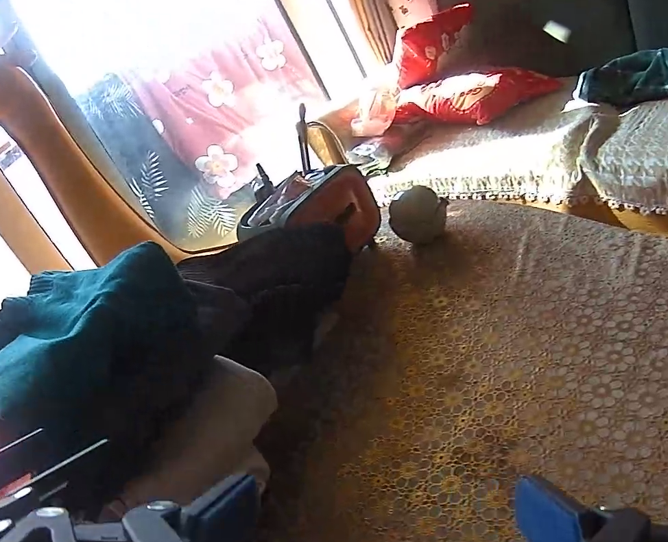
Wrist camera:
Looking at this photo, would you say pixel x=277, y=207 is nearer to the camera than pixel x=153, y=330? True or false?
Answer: false
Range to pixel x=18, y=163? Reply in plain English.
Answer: The camera is 989 millimeters from pixel x=18, y=163.
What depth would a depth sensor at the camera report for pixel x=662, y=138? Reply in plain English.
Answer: Close to 825 millimeters.
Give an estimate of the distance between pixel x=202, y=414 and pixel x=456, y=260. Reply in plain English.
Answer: 423 millimeters
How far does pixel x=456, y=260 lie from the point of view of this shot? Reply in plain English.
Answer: It's about 707 millimeters away.
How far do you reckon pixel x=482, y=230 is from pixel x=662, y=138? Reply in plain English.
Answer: I get 471 millimeters.
